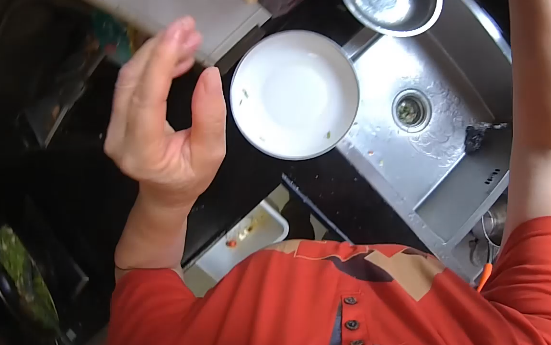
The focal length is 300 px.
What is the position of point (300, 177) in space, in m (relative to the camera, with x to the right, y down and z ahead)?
(0.042, 0.008, 0.502)

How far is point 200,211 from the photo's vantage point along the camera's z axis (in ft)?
1.76

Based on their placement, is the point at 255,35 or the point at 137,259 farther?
the point at 255,35

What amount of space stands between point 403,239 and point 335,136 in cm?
23.9

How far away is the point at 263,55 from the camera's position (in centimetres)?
44.1

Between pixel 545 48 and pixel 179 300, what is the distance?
0.43 m

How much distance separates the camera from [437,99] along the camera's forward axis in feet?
2.14

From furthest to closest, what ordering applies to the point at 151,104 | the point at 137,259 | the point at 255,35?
1. the point at 255,35
2. the point at 137,259
3. the point at 151,104

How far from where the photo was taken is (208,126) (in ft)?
0.55

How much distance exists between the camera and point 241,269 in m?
0.34

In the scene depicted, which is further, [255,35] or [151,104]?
[255,35]

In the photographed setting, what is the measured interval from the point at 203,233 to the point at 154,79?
17.88 inches

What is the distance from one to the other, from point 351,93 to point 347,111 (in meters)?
0.03

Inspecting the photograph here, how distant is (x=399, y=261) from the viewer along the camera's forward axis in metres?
0.31

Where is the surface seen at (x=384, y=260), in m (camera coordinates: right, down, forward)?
(0.124, 0.105, 0.317)

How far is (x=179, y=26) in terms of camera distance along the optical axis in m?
0.14

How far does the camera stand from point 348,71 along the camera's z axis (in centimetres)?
43.0

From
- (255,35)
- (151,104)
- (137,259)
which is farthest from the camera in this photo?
(255,35)

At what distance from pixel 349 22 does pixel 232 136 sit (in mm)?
292

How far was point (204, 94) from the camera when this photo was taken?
0.512 ft

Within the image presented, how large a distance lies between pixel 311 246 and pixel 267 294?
10.0cm

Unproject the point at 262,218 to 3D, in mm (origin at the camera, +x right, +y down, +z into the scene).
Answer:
(-32, 110, 703)
